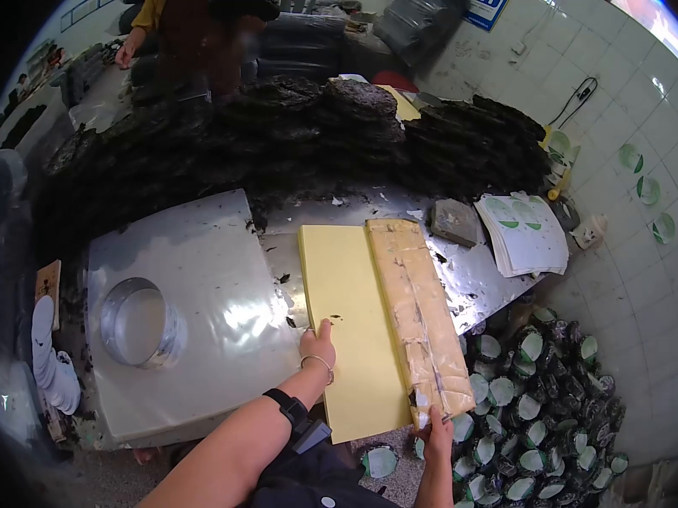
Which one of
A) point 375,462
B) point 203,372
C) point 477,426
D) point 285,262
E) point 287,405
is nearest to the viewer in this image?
point 287,405

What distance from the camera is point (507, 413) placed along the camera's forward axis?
3.485 ft

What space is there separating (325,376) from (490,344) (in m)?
1.211

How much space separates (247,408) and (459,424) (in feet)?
3.989

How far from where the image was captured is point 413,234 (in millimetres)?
663

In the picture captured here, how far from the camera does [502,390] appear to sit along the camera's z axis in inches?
42.75

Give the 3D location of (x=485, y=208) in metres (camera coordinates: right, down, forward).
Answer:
(0.527, -0.172, 0.832)

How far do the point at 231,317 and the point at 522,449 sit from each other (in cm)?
162.1

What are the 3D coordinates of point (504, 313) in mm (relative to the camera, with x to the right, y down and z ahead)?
(981, 351, 1308)

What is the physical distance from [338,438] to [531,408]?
133.1cm

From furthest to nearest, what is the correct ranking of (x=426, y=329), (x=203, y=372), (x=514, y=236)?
(x=514, y=236) → (x=426, y=329) → (x=203, y=372)

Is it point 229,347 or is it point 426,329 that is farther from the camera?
point 426,329

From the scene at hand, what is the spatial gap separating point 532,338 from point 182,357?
1.535 metres

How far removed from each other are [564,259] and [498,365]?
2.251 ft

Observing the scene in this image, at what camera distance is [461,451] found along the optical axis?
100.2cm

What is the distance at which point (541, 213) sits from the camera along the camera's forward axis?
3.045 feet

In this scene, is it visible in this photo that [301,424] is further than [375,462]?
No

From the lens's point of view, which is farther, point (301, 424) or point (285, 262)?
point (285, 262)

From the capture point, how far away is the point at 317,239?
1.981 ft

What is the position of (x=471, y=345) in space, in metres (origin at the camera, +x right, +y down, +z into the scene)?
(0.717, 0.497, 1.229)

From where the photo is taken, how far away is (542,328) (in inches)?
48.81

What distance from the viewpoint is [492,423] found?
3.217 ft

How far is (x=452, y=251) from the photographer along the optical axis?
0.717 meters
